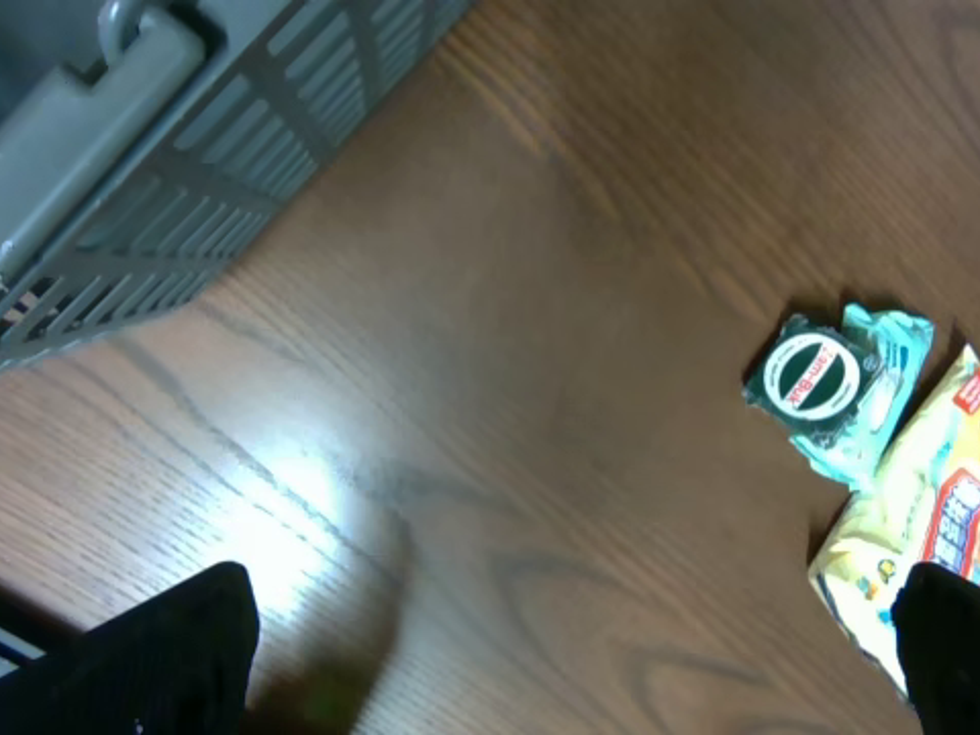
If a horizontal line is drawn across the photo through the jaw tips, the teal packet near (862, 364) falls above it.
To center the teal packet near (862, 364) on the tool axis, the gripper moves 7.1 inches to the right and 4.1 inches down.
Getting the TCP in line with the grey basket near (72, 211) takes 3.7 inches to the left and 1.7 inches up.
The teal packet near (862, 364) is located 14.2 inches from the end effector's fingertips.
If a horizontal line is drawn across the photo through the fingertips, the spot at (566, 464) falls above it.
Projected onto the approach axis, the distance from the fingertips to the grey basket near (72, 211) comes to 2.1 inches.
